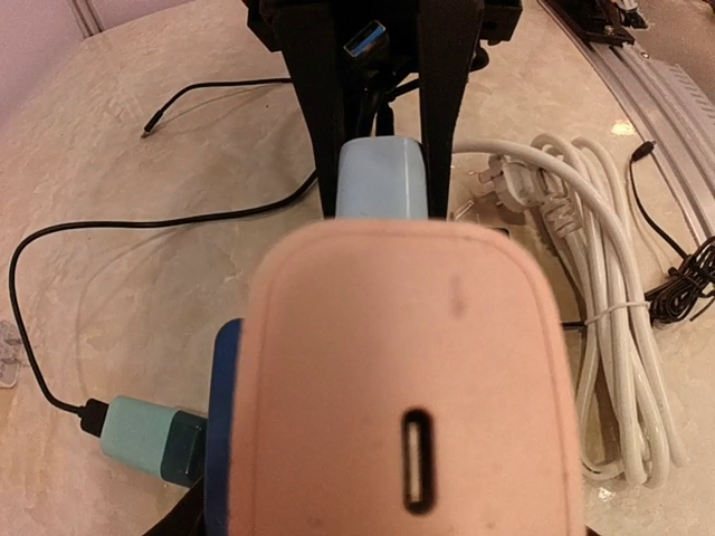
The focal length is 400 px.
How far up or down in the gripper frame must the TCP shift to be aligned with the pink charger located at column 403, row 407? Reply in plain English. The TCP, moving up or down in the tool frame to center on the pink charger located at column 403, row 407, needs to go 5.6 centimetres up.
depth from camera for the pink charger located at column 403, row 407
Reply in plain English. The distance between the lens and the pink charger located at column 403, row 407 is 4.1 centimetres.
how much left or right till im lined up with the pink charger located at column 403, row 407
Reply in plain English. The lateral offset of the pink charger located at column 403, row 407 from the gripper fingertips is 0.3 centimetres to the right.
